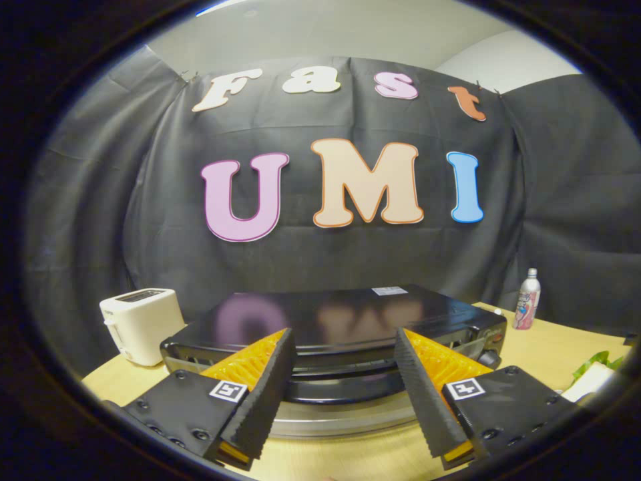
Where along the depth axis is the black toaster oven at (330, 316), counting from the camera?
22.4 cm
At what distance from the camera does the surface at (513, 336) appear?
33.9 cm
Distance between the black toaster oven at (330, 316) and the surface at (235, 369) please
14.9 cm
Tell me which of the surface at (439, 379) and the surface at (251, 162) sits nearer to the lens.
the surface at (439, 379)
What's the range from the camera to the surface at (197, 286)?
62.0 cm
